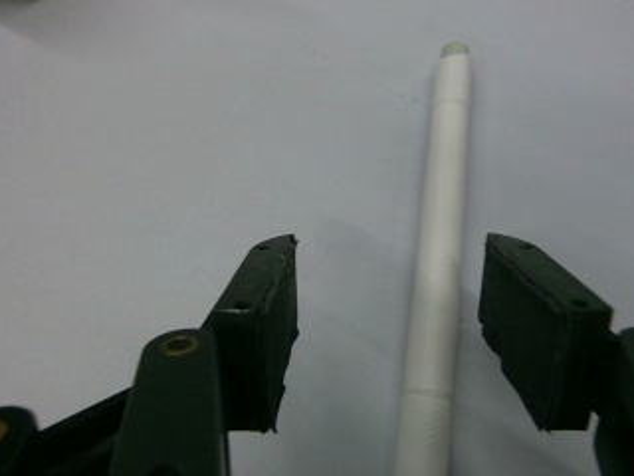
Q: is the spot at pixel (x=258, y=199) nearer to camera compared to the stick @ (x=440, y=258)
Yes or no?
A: No
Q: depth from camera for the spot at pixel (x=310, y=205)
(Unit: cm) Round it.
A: Around 14 centimeters
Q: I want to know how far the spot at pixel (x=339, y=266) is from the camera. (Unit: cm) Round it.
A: Around 13 centimeters
